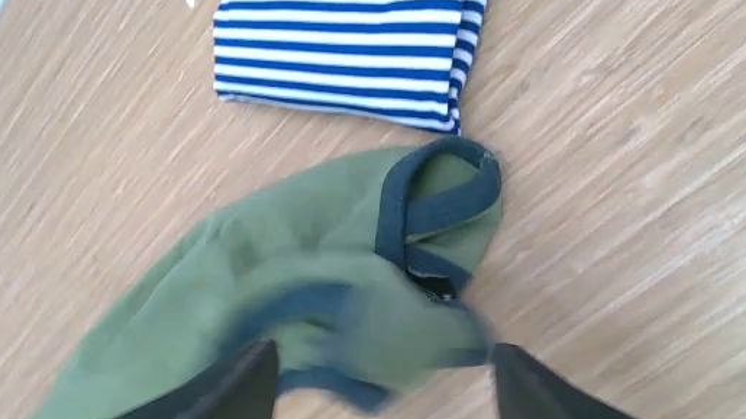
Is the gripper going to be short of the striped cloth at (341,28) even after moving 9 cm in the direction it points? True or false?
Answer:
True
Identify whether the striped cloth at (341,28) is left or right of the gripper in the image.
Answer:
Left
